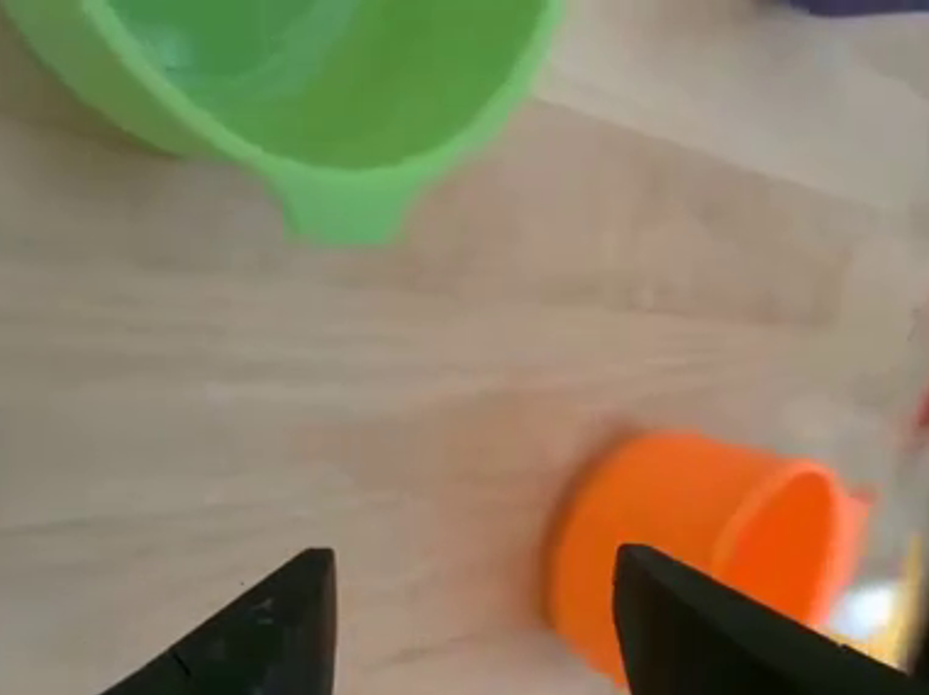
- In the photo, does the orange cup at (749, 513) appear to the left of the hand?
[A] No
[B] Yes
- [A] No
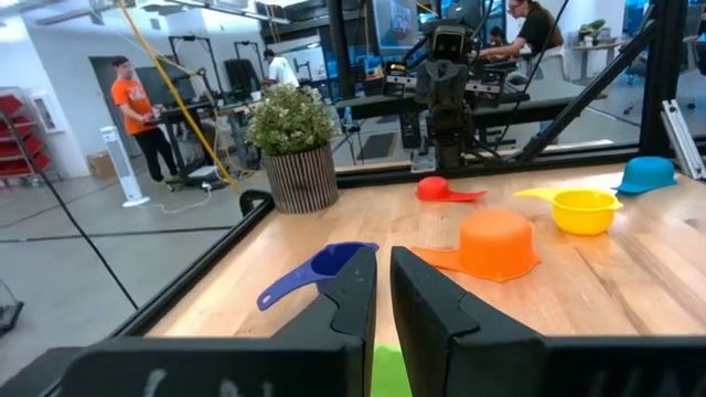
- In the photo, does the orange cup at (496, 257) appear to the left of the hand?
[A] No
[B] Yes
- [A] No
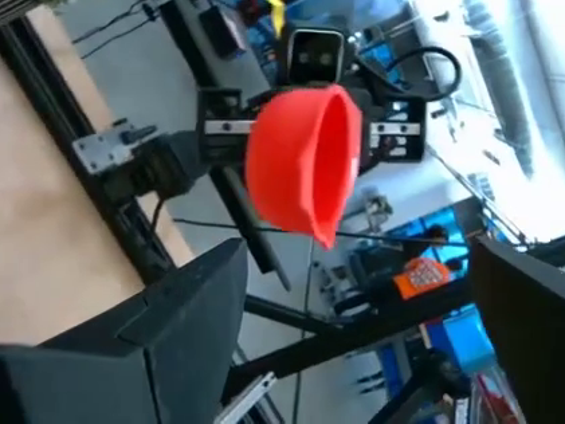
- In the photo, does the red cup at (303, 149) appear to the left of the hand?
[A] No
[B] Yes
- [B] Yes
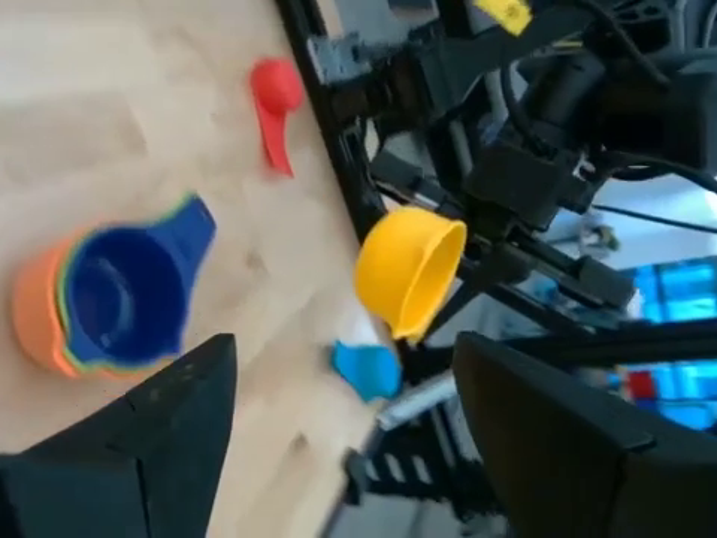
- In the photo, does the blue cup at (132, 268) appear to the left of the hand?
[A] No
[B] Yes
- [B] Yes
